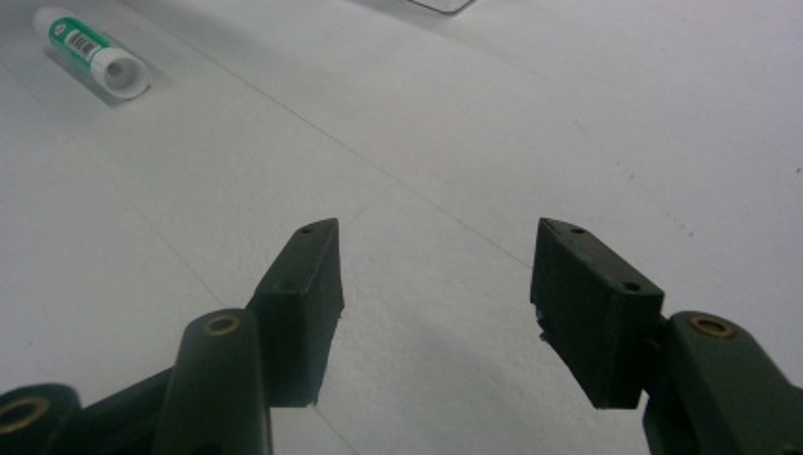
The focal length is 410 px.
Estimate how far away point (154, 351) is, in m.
0.15
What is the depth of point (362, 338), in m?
0.15
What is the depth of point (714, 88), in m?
0.22
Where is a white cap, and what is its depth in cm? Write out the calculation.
Location: (122, 74)
Edges: (108, 91), (129, 56)
Size in pixels = √((129 − 108)² + (91 − 56)²) = 41 px
Real size ≈ 2.4 cm
Depth = focal length × real size ÷ size in pixels = 410 × 2.4 ÷ 41 = 24.0 cm
